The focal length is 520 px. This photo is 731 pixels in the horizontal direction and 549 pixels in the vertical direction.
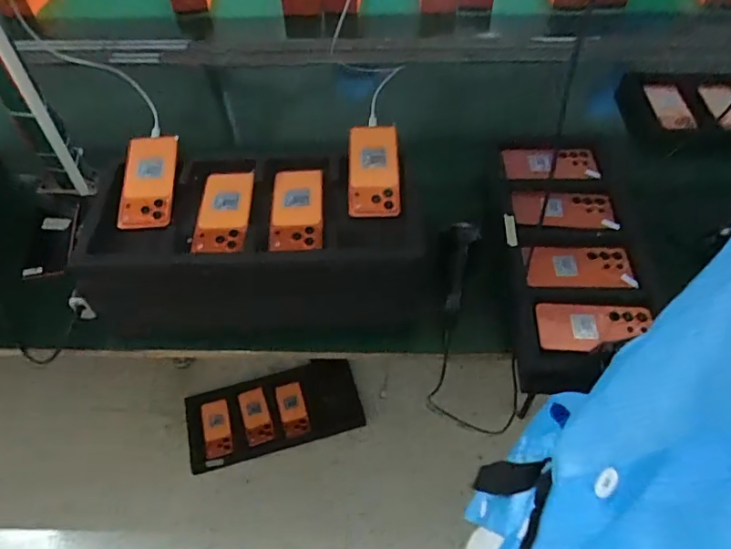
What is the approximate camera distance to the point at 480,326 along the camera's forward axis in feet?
2.570

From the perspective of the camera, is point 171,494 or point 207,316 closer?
point 207,316

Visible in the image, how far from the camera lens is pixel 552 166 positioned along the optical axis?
2.948 ft

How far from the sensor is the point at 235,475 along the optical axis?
54.47 inches

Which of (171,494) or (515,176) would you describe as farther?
(171,494)

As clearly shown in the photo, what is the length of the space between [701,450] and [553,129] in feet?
3.754

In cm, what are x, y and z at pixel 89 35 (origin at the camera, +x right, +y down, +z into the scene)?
(-64.2, -55.7, 121.7)

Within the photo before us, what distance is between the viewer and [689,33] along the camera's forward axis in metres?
1.093

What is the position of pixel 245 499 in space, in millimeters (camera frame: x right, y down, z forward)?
(-310, 582, 1353)

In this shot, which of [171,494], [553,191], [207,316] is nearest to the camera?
[207,316]

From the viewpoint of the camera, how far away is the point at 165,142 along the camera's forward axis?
0.803m

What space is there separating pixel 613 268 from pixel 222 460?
3.596 ft

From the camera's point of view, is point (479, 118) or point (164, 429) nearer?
point (479, 118)

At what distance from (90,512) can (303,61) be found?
125.9cm

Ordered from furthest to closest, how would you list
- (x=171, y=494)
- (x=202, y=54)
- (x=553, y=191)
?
1. (x=171, y=494)
2. (x=202, y=54)
3. (x=553, y=191)

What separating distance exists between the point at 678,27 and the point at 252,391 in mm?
1362

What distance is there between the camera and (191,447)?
1421 mm

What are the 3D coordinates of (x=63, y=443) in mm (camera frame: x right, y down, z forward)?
(-860, 482, 1488)

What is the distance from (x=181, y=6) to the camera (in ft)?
4.253

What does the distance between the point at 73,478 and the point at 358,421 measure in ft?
2.575

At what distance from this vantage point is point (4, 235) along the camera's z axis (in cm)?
97.1

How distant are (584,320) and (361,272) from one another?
0.326m

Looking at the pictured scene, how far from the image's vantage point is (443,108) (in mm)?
1235
